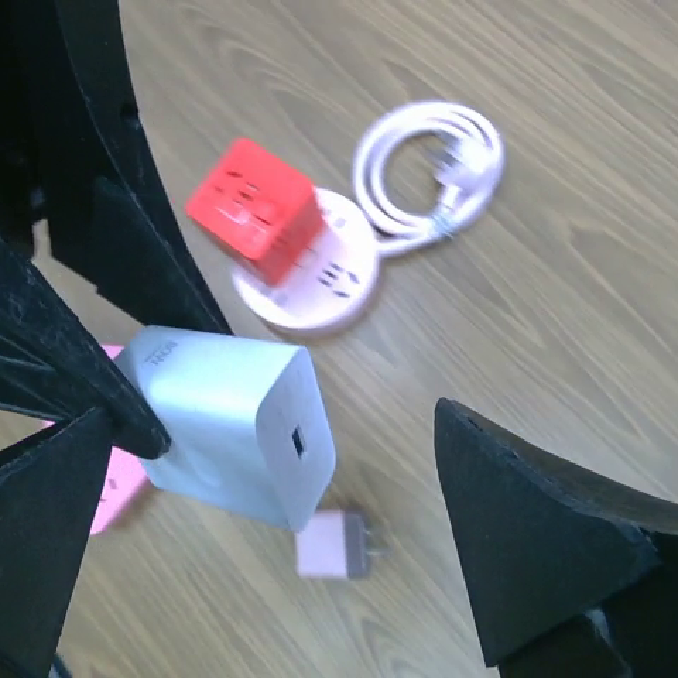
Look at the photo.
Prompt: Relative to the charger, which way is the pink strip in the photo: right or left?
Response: left

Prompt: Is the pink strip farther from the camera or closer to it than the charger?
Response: farther

